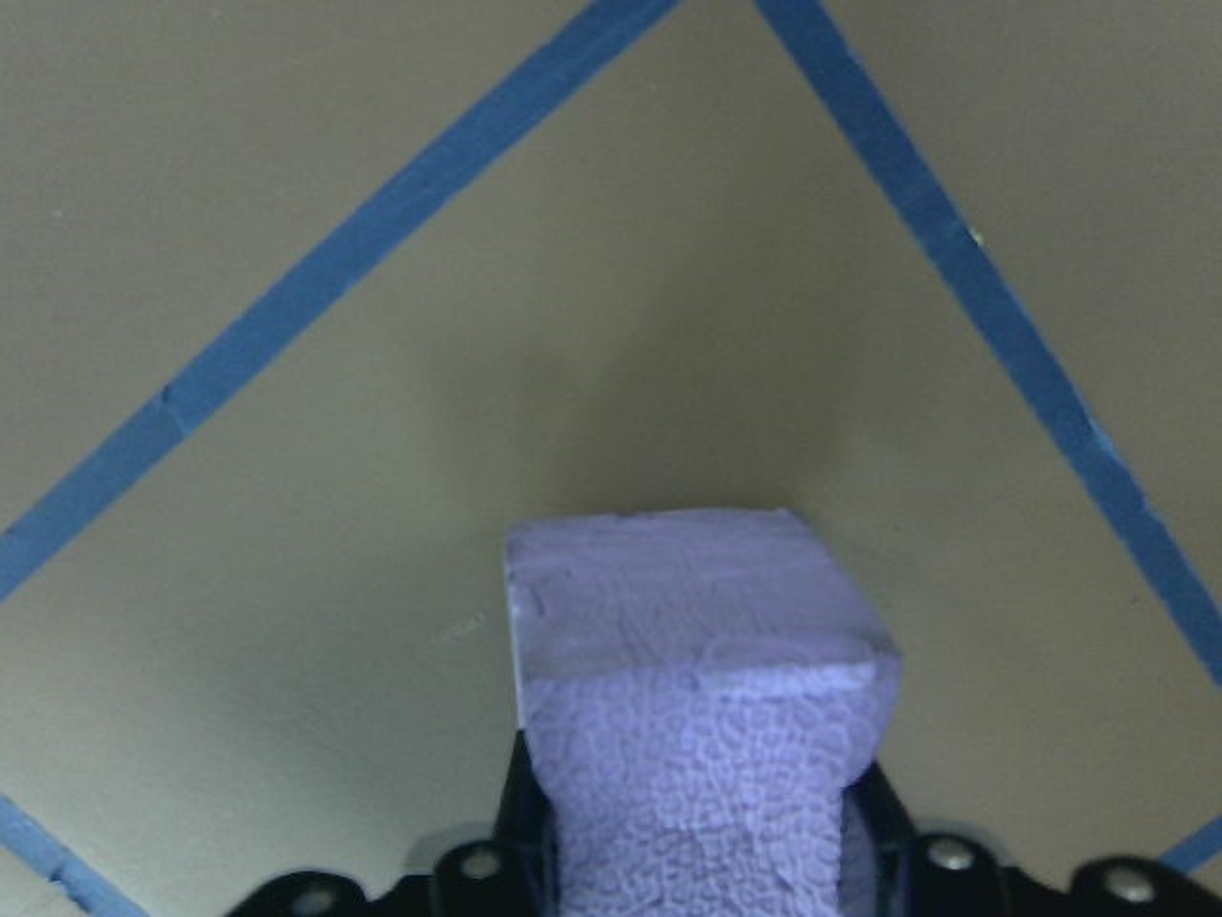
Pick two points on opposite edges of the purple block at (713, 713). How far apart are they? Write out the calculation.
Physical size ≈ 5.4 cm
Opposite edges: (520, 713), (888, 713)
Size in the image = 888 − 520 = 368 px
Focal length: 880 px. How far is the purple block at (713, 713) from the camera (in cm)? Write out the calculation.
Distance = focal length × physical size / size in the image = 880 × 5.4 / 368 = 12.9 cm
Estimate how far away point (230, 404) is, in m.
0.18
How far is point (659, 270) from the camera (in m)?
0.18
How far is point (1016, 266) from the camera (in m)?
0.18
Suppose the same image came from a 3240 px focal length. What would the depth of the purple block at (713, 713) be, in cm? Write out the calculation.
Distance = focal length × physical size / size in the image = 3240 × 5.4 / 368 = 47.5 cm
